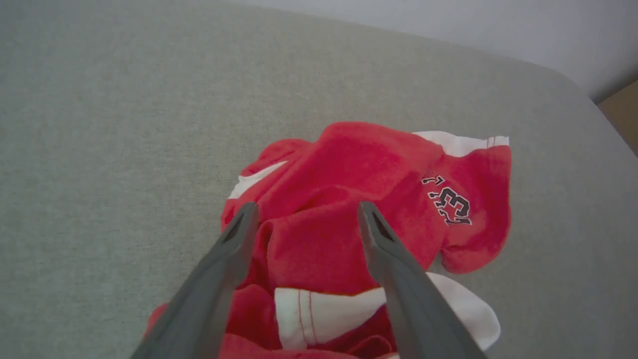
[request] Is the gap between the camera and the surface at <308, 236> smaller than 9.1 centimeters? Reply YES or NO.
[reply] NO
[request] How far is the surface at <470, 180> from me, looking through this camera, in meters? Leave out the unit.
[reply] 0.201
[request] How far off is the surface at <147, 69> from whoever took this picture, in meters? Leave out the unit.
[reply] 0.220
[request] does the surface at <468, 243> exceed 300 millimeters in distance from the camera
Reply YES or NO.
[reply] NO
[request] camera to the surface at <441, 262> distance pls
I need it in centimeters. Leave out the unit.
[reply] 18.8
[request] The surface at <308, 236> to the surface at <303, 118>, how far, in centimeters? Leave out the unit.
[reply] 13.2
